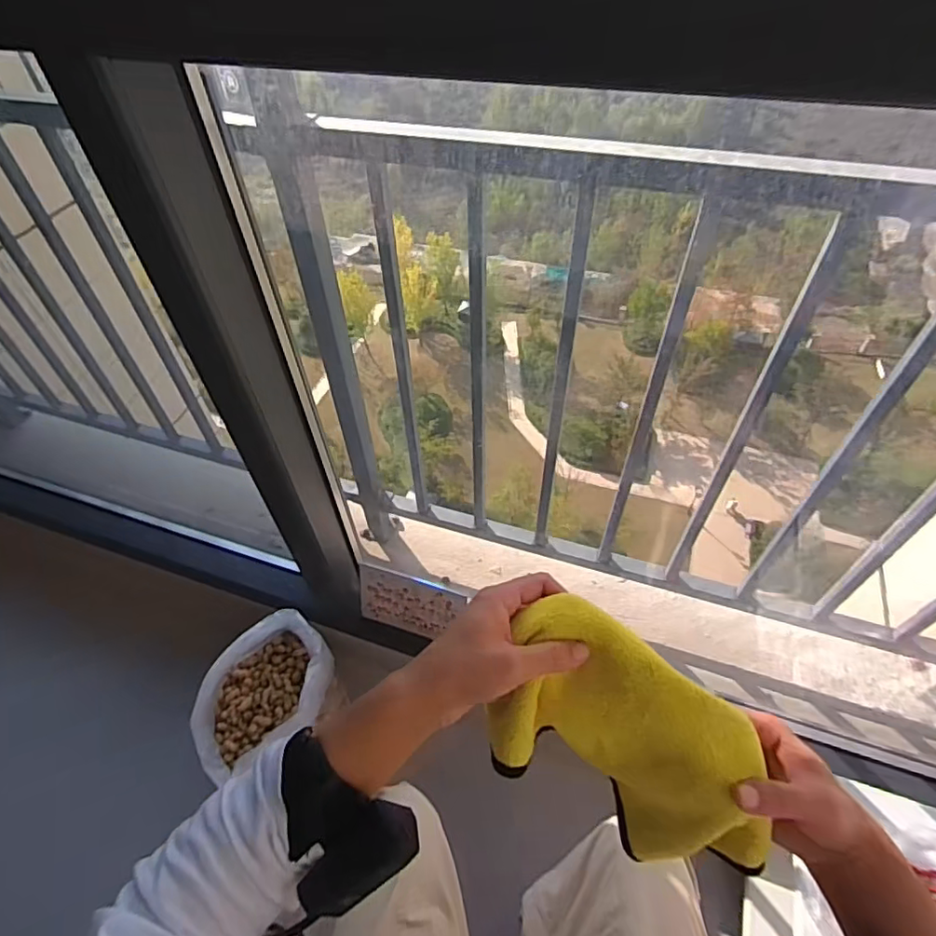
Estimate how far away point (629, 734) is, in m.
0.347
